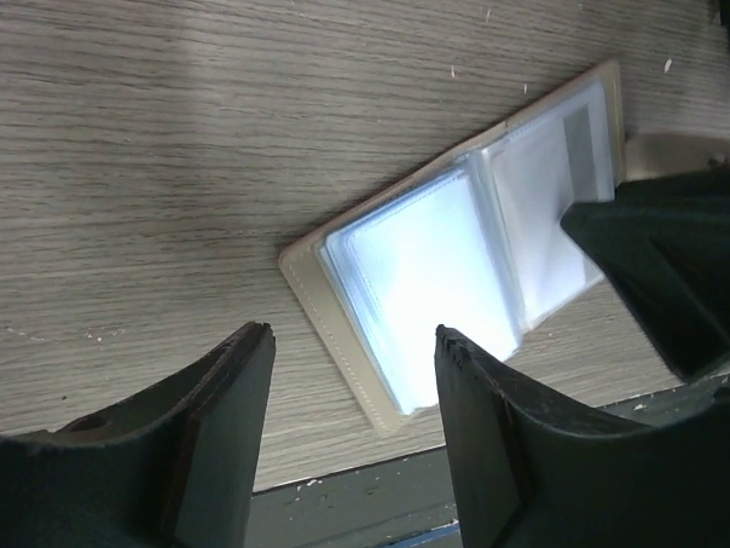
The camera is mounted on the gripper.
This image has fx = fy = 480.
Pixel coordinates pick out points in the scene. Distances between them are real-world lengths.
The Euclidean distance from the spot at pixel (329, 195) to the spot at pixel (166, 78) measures 2.4 inches.
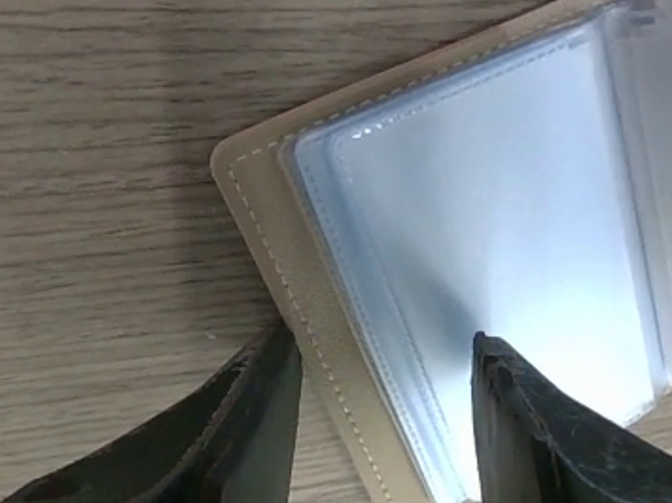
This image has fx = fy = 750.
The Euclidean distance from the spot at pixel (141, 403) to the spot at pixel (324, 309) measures 1.6 inches.
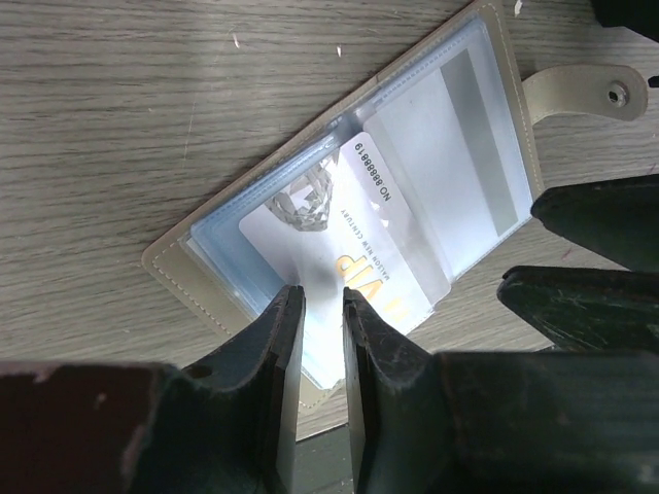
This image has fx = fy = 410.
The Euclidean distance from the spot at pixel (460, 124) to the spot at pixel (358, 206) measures 2.1 inches.
